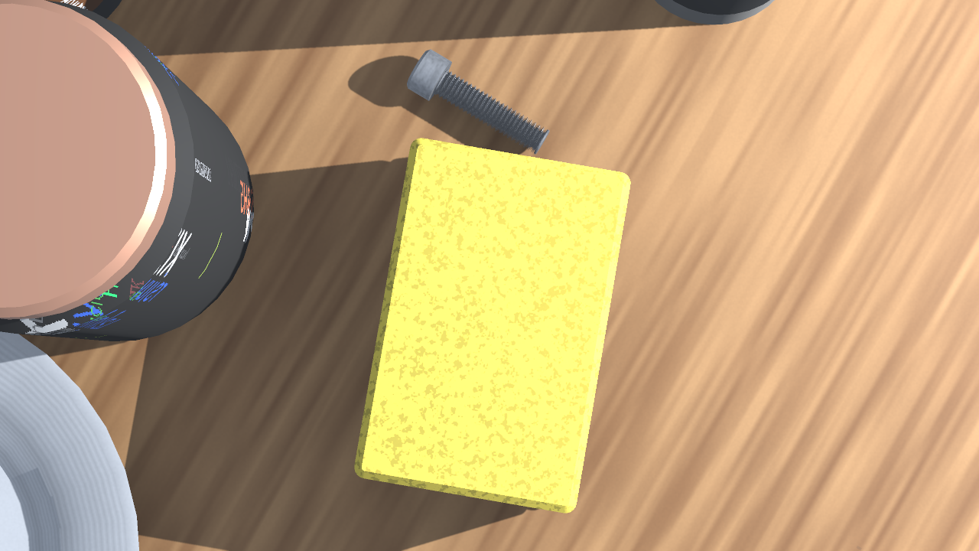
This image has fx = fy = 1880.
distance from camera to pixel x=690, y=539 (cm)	51.4
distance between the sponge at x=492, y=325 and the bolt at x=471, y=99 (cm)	7.0
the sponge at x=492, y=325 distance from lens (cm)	47.7
